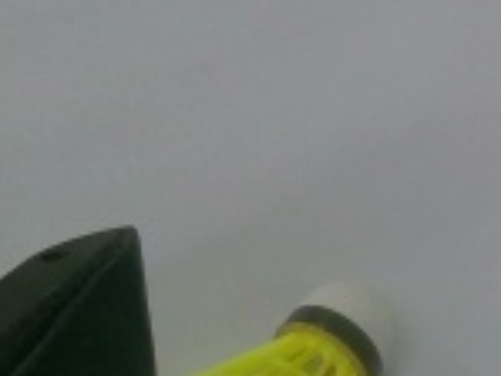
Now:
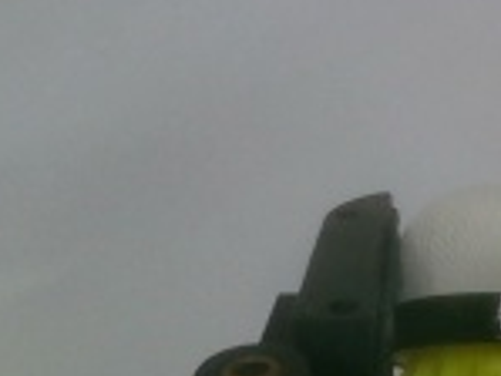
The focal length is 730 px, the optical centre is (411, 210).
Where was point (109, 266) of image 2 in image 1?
[200, 298]
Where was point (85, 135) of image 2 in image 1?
[178, 169]
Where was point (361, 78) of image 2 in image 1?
[449, 110]
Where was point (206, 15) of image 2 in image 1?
[294, 51]
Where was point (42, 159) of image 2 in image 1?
[135, 192]
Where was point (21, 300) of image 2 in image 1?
hidden
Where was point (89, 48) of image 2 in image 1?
[182, 85]
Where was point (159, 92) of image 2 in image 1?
[249, 126]
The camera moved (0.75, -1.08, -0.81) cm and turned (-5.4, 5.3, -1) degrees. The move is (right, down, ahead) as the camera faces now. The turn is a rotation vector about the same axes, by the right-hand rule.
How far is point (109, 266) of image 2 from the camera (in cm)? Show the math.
Match in image 1: (200, 298)
Lens distortion: small
Without the rotation = (200, 298) rotated by (5.4, -5.3, 1) degrees = (125, 226)
Shift in y = 226 - 266 = -40 px
Pixels from centre = 226 - 210 = 16 px
Depth = (focal length × move down - pixels from centre × move ahead) / shift = (730 × (-1.08) - 16 × (-0.81)) / (-40) = (-788.4 - (-12.96)) / (-40) = -775.44 / (-40) = 19.4 cm
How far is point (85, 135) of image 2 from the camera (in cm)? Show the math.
Match in image 1: (178, 169)
Lens distortion: small
Without the rotation = (178, 169) rotated by (5.4, -5.3, 1) degrees = (100, 92)
Shift in y = 92 - 135 = -43 px
Pixels from centre = 92 - 210 = -118 px
Depth = (focal length × move down - pixels from centre × move ahead) / shift = (730 × (-1.08) - (-118) × (-0.81)) / (-43) = (-788.4 - 95.58) / (-43) = -883.98 / (-43) = 20.6 cm
